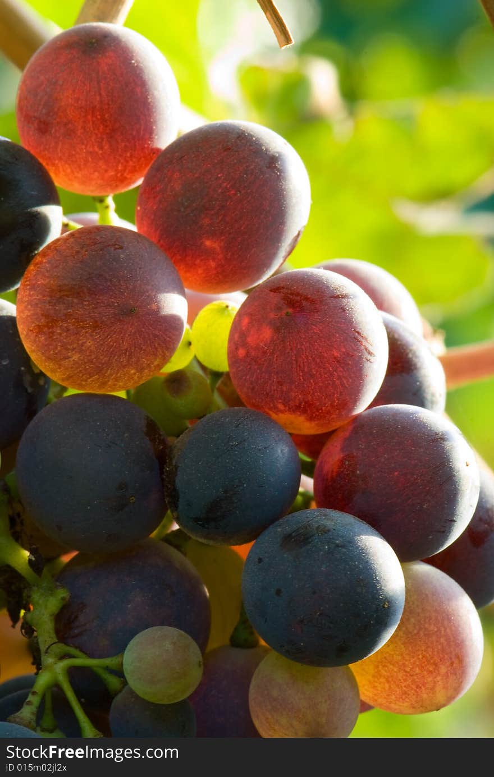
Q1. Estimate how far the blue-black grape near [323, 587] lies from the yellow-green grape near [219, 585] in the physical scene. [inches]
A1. 1

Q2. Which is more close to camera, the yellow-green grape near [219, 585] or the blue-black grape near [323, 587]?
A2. blue-black grape

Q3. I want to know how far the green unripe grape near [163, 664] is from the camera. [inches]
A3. 4

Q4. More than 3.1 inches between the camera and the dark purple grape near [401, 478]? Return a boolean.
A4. true

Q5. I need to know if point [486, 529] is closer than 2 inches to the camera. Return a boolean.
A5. false

